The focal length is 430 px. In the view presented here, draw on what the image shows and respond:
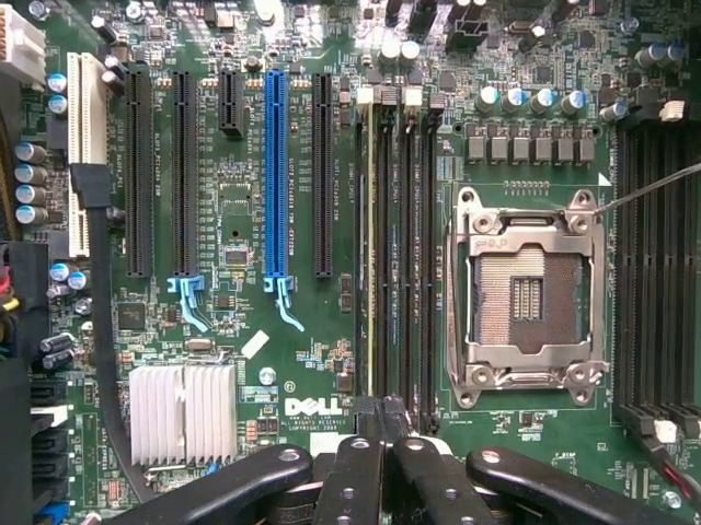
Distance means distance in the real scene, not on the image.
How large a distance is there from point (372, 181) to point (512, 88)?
8.0 cm

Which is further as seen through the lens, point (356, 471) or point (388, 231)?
point (388, 231)

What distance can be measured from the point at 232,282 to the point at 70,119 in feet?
0.313

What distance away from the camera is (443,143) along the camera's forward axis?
7.89 inches

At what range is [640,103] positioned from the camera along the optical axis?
0.199 m

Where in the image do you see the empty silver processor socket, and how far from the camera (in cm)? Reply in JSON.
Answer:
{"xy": [528, 296], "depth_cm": 20.2}

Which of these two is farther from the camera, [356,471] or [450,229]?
[450,229]

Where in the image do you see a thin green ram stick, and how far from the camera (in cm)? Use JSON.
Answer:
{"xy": [371, 252], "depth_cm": 19.7}

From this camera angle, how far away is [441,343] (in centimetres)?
20.0

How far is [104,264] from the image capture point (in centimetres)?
18.3

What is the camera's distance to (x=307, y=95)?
198 millimetres

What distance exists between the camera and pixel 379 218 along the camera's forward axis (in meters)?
0.197

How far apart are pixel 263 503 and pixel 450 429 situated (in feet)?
0.432

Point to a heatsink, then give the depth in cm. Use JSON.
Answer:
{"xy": [181, 411], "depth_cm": 19.0}

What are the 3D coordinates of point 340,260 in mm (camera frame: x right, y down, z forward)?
(-4, -3, 200)

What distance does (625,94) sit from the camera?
0.670 feet

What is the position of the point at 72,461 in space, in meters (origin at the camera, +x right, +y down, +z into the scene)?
(-0.128, 0.089, 0.197)

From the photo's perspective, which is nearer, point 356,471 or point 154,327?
point 356,471

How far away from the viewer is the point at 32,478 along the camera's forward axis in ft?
0.626

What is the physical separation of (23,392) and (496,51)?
25.2 centimetres
